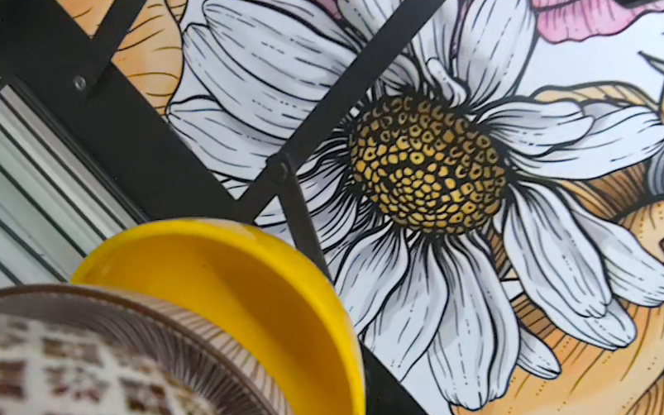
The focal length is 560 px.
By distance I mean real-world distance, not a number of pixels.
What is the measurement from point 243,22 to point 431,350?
0.24 metres

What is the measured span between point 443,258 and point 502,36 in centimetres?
13.1

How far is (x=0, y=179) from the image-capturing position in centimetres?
26.0

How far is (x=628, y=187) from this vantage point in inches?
13.52

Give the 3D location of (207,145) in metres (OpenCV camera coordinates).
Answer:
(-0.089, -0.037, 0.397)

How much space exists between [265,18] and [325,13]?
0.04 metres

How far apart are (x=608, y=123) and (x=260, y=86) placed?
0.21 m

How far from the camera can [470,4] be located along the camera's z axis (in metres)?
0.34

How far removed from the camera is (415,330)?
0.39m

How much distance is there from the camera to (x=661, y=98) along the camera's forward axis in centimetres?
33.1

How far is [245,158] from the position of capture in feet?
1.29

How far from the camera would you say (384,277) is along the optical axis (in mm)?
390

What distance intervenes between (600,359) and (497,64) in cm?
19.2

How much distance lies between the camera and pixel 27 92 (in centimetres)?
30.8

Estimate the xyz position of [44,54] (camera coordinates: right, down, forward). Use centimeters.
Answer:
(-15.3, -7.3, 30.1)

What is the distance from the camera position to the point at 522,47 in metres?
0.34

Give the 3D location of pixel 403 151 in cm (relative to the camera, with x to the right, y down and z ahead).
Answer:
(4.5, -3.0, 36.8)

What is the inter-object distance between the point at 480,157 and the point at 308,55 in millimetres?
124
